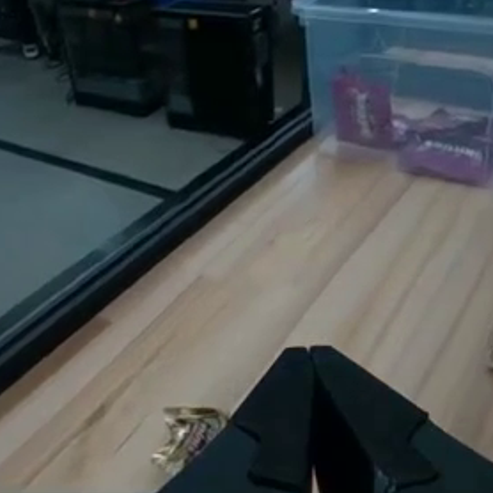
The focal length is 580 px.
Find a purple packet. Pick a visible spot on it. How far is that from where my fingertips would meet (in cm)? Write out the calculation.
Where the fingertips would meet: at (303, 374), depth ≈ 11.0 cm
Purple packet: at (453, 162), depth ≈ 52.8 cm
Forward = object depth - fingertip depth = 52.8 - 11.0 = 41.8 cm
Right of the fingertips ≈ 17.7 cm
Down from the fingertips ≈ -12.2 cm
Total distance = √(forward² + right² + down²) = √(41.8² + 17.7² + (-12.2)²) = 47.0 cm
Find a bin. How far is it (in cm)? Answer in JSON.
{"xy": [442, 46], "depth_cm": 46.6}
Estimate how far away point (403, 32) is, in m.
0.47
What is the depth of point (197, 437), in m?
0.30
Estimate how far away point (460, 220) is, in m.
0.49
